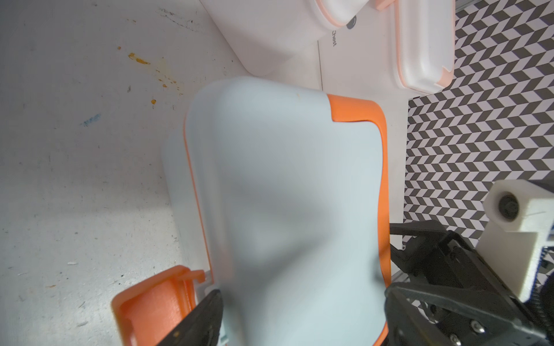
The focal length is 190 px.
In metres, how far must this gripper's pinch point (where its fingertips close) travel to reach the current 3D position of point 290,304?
0.013

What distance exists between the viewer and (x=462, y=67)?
1.779 feet

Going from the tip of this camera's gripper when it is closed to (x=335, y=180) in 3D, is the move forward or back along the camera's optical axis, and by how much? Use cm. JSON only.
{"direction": "forward", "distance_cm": 2.7}

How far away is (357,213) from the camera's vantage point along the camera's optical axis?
13.9 cm

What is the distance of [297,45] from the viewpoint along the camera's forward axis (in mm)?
182

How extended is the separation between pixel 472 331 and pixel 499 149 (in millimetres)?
568

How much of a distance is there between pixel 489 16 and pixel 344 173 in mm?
720

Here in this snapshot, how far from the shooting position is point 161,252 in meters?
0.197

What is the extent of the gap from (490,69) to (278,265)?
730mm

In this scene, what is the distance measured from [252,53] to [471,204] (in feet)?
2.181

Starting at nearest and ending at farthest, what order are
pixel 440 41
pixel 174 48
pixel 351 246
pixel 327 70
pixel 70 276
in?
pixel 351 246 → pixel 70 276 → pixel 174 48 → pixel 440 41 → pixel 327 70

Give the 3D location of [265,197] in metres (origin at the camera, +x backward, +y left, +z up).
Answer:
(-0.092, 0.012, -0.006)

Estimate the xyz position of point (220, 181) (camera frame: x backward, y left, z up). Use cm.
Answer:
(-8.1, 3.0, 0.1)

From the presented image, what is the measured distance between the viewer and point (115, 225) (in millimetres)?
174

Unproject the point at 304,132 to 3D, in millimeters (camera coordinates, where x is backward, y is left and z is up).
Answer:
(-105, -7, 26)

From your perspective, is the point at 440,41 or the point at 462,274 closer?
the point at 462,274

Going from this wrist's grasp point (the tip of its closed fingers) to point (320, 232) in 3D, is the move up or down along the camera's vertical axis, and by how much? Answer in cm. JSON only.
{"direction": "up", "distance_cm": 2.3}

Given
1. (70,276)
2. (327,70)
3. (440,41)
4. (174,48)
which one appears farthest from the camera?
(327,70)

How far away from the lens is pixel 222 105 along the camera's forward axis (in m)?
0.080

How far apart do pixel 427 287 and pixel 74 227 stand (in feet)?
0.932

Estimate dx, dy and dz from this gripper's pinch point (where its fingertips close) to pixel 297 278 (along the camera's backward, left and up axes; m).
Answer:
(-0.011, -0.003, 0.002)

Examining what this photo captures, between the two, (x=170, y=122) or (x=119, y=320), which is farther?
(x=170, y=122)

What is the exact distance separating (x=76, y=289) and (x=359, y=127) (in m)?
0.257

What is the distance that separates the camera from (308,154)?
0.107 metres

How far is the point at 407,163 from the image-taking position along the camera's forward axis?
66.4 cm

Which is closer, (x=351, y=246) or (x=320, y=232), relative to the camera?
(x=320, y=232)

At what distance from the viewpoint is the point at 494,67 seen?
1.621 feet
